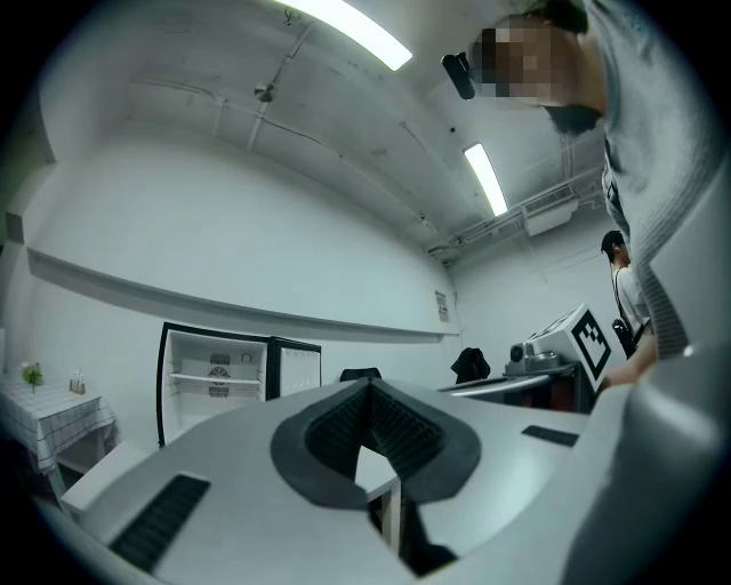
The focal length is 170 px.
[INFO] the fridge camera range: 1.8 feet
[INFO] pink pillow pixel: Not found
